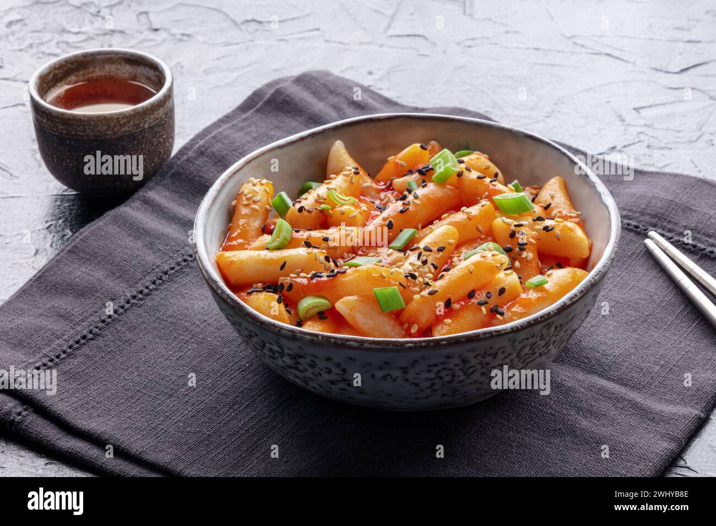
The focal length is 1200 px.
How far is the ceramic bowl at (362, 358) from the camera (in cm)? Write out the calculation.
Endpoints: (193, 244), (619, 244)
Real span: about 16.2 cm
Span in the image = 619 - 193 = 426 px
Depth = focal length * real span / span in the image = 1200 * 16.2 / 426 = 45.6 cm
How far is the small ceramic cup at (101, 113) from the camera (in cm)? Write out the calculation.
Endpoints: (100, 48), (100, 196)
Real span: about 7.5 cm
Span in the image = 196 - 48 = 148 px
Depth = focal length * real span / span in the image = 1200 * 7.5 / 148 = 60.8 cm
